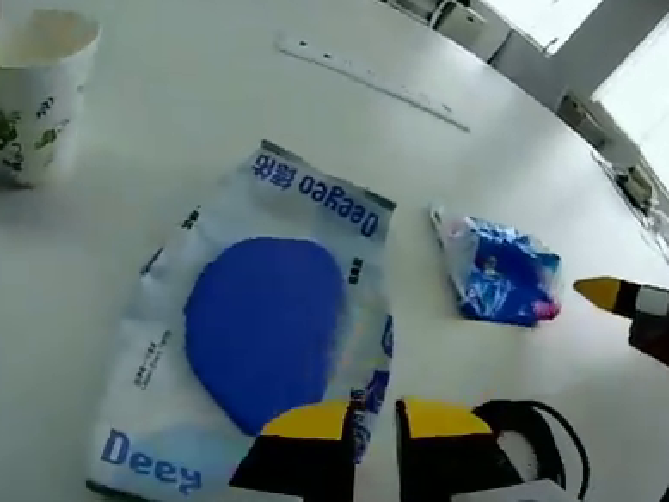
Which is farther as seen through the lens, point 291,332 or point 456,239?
point 456,239

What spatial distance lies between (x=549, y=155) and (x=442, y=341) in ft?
2.114

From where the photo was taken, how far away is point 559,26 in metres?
2.372

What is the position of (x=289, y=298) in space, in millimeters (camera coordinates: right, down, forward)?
(-22, 23, 179)

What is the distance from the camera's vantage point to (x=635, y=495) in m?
0.207

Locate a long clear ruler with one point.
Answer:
(370,83)

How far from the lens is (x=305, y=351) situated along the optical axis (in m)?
0.167

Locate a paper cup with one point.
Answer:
[31, 90]

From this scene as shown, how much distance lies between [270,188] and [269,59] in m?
0.198

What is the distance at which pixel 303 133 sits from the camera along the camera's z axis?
0.285 meters

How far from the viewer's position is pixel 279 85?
311 millimetres

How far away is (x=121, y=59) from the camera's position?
9.19 inches

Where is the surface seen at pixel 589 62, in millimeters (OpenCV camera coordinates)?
(2001, -1528, 2098)

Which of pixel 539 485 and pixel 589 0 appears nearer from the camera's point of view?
pixel 539 485

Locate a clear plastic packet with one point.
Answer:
(255, 334)

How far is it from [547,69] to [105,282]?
1.744 metres

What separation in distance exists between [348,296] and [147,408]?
121mm

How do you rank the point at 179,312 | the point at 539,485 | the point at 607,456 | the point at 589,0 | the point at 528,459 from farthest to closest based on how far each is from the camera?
the point at 589,0, the point at 607,456, the point at 528,459, the point at 179,312, the point at 539,485

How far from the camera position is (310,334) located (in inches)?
6.86

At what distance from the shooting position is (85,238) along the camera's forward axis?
0.153 meters

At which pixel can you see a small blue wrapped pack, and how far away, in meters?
(499, 270), 0.282 meters
